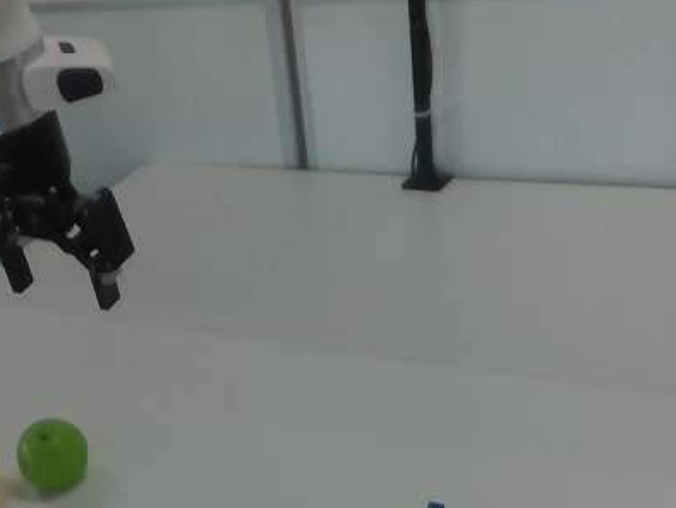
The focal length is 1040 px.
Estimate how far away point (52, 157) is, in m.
0.783
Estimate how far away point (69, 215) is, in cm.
80.8
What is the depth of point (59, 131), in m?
0.791
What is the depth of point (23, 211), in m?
0.825
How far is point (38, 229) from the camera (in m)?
0.818
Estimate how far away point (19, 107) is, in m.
0.740
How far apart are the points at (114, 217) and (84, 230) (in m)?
0.035
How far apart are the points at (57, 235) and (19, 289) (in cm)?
10.1
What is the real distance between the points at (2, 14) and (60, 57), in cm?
5.3
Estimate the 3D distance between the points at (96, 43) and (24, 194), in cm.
12.6
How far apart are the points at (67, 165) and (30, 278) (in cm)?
14.0
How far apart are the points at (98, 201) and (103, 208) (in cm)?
0.7
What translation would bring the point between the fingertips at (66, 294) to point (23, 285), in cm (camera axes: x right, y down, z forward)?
-4.0, -0.9, 1.4
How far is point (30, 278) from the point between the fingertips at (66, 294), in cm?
4.4
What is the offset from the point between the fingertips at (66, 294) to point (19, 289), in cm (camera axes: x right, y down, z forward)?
-4.2, -0.6, 1.1
